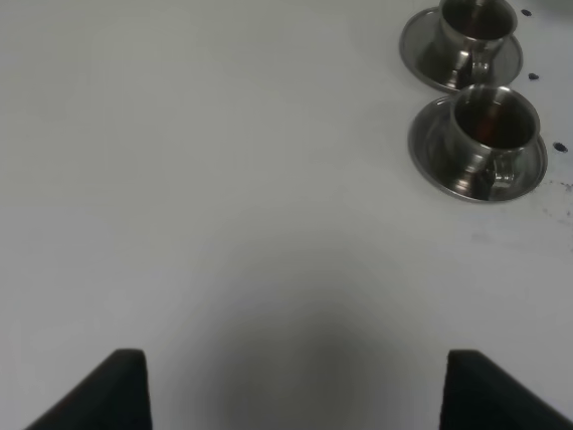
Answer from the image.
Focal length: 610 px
| shallower of the spot at (271, 344) and the spot at (337, 152) | The spot at (271, 344). |
| real distance the spot at (422, 82) to the spot at (135, 79) | 24.7 cm. |
| the spot at (135, 79) depth (from camera) | 51.3 cm. |
| the spot at (271, 344) distance from the spot at (337, 152) | 17.2 cm. |
